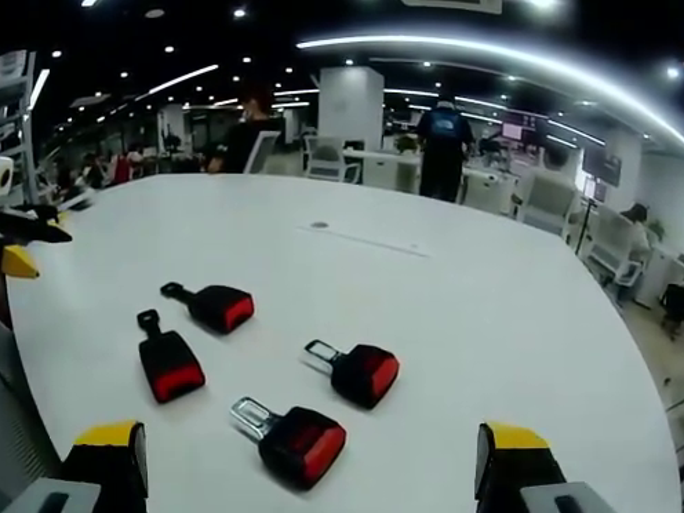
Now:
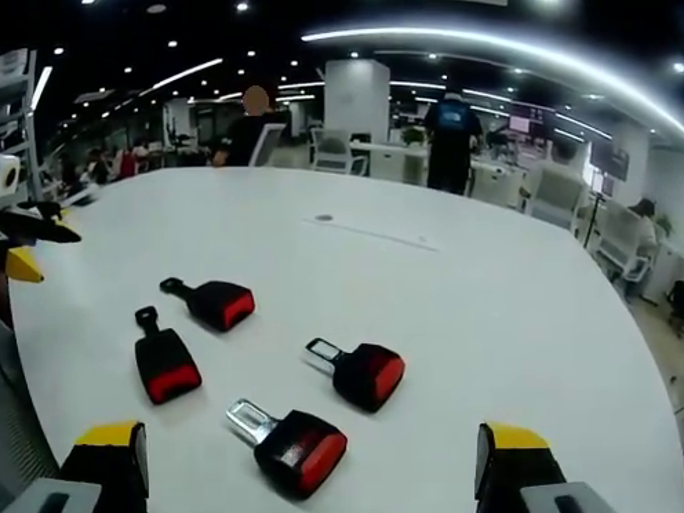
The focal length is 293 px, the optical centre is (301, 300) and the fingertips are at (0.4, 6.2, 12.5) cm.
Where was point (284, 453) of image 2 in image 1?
[286, 446]
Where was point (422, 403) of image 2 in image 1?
[418, 401]
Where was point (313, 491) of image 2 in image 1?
[315, 482]
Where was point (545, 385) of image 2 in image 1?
[535, 386]
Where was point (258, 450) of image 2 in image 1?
[262, 444]
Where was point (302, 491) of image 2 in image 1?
[305, 482]
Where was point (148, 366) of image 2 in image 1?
[153, 365]
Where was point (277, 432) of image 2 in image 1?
[280, 427]
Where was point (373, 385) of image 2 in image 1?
[369, 383]
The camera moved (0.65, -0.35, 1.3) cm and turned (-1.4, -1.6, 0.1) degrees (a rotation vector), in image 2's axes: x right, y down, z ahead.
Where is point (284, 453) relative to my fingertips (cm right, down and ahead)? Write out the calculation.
In image 1: (286, 446)
Lens distortion: too large to triangulate
Depth ~ 15.9 cm
Right of the camera ~ -1.1 cm
Down from the camera ~ 9.2 cm
Offset = (right, down, depth) - fingertips = (-1.1, 9.2, 15.9) - (0.4, 6.2, 12.5) = (-1.5, 3.0, 3.4) cm
Would closing now pinch that exact spot? no
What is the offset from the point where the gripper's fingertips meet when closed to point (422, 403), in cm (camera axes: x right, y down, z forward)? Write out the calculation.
In image 1: (418, 401)
Lens distortion: too large to triangulate
Depth ~ 21.9 cm
Right of the camera ~ 10.1 cm
Down from the camera ~ 8.6 cm
Offset = (right, down, depth) - fingertips = (10.1, 8.6, 21.9) - (0.4, 6.2, 12.5) = (9.7, 2.4, 9.4) cm
Would closing now pinch that exact spot? no
